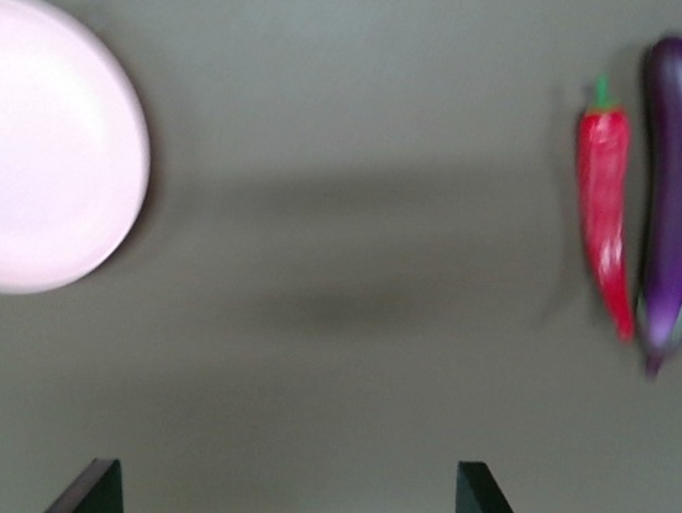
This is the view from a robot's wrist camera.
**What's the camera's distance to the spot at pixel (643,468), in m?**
0.486 m

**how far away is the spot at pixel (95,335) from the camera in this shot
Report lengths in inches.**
17.2 in

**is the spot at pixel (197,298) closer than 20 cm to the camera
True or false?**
false

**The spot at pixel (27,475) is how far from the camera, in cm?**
47.2 cm

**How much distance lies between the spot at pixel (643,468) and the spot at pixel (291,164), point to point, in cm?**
39.3 cm

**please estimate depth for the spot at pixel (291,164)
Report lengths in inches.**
16.0 in

